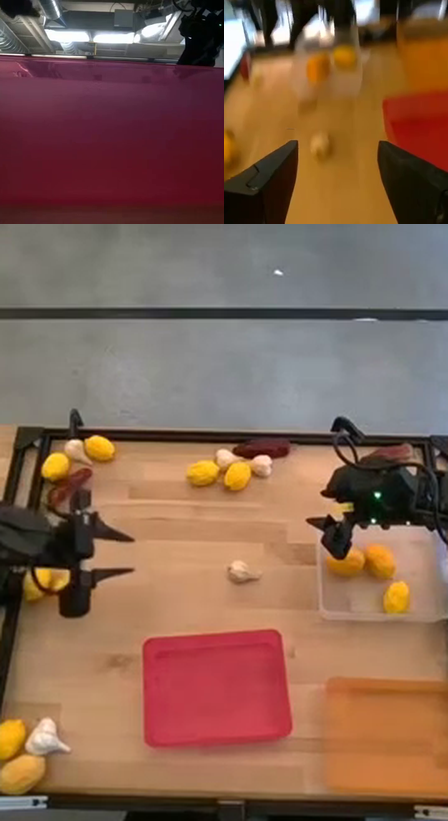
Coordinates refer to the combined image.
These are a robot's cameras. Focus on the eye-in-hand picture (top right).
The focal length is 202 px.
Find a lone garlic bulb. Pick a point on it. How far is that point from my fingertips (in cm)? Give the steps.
Where the fingertips would meet: at (340, 149), depth ≈ 11.0 cm
Lone garlic bulb: at (319, 144), depth ≈ 39.0 cm
Ahead = object depth - fingertip depth = 39.0 - 11.0 = 28.0 cm
Right of the fingertips ≈ -1.4 cm
Down from the fingertips ≈ 4.0 cm
Distance = sqrt(ahead^2 + right^2 + down^2) = sqrt(28.0^2 + (-1.4)^2 + 4.0^2) = 28.3 cm
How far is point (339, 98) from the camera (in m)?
0.52
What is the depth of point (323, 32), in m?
0.70
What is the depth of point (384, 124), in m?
0.44
